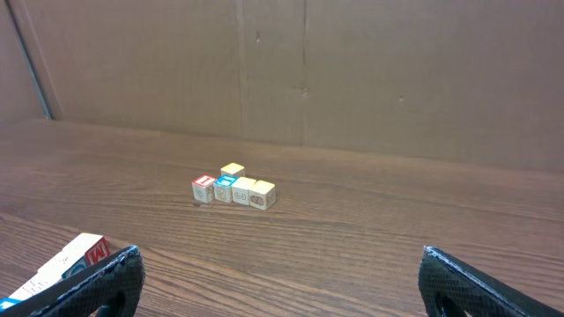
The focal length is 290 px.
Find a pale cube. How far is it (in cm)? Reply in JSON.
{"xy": [263, 194], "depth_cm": 41.9}
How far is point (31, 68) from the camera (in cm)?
88.5
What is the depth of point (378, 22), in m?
0.506
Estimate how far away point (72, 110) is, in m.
0.885
